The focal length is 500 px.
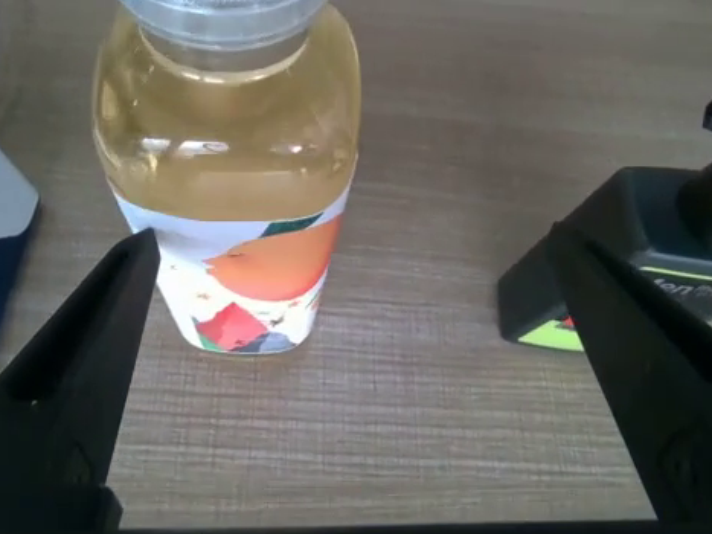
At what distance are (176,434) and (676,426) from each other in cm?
17.6

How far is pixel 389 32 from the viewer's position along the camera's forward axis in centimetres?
30.9

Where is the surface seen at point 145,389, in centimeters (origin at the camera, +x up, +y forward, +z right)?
(-5.2, 20.4, -8.9)

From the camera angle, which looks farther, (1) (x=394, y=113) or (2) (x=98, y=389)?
(1) (x=394, y=113)

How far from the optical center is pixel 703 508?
0.077 m

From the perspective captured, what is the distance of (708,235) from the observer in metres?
0.163

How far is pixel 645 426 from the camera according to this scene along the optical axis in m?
0.090

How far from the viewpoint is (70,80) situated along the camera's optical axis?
263mm

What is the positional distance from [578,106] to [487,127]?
0.212 feet

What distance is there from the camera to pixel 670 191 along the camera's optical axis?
0.173 m

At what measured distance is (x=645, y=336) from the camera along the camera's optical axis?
91 millimetres

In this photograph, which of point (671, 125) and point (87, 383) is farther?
point (671, 125)

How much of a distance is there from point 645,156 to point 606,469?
0.188 m

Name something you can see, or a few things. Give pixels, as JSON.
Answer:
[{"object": "bottle", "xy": [229, 194]}]

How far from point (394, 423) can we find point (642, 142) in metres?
0.234

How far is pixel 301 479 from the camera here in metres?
0.203

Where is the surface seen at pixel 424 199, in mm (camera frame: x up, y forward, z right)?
(37, 275, 37)

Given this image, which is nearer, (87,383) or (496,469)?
(87,383)
